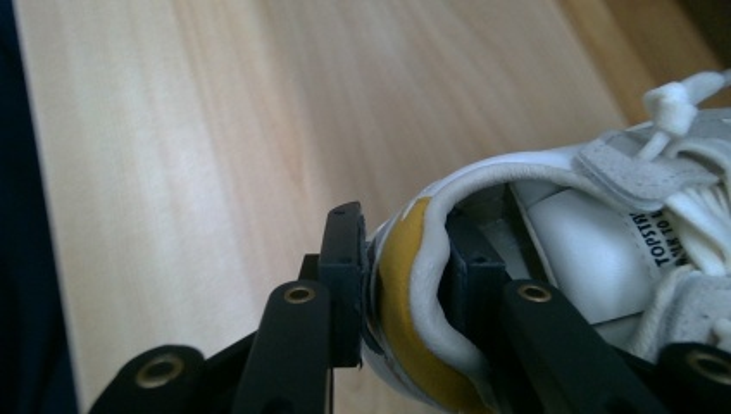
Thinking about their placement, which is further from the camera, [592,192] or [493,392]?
[592,192]

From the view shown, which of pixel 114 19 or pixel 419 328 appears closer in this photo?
pixel 419 328

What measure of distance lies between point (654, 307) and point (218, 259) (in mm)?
172

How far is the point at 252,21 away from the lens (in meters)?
0.23

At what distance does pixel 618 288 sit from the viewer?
0.299 ft

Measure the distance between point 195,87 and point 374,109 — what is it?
0.10 metres

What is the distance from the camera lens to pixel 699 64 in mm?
241

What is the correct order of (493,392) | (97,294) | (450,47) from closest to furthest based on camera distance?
(493,392), (97,294), (450,47)

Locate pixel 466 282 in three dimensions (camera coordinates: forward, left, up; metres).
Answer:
(0.073, -0.020, -0.015)

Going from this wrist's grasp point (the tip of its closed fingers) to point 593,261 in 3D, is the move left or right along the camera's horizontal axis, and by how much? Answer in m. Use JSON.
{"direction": "right", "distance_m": 0.049}

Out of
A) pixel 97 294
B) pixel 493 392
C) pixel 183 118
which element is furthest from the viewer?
pixel 183 118

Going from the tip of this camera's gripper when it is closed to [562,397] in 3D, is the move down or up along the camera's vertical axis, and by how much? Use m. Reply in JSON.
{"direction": "down", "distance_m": 0.018}

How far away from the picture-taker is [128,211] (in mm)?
190

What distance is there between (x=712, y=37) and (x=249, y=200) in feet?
1.04

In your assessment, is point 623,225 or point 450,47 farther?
point 450,47

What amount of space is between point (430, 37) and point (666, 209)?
18.1 cm

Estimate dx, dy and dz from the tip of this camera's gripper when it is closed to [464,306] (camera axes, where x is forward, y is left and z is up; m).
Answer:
(-0.038, -0.011, -0.013)

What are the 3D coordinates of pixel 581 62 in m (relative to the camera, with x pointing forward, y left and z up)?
(0.236, -0.137, 0.091)

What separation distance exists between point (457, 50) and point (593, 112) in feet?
0.30

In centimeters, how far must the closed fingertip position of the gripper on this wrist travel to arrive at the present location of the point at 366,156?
10.1

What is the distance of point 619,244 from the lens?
93 millimetres

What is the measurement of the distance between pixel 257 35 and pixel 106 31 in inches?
3.44

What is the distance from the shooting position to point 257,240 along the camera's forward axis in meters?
0.19

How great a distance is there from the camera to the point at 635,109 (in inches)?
9.01

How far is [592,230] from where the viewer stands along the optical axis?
0.311ft

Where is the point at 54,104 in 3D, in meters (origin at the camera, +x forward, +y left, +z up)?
(0.203, 0.169, 0.056)

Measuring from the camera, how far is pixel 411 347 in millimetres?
76
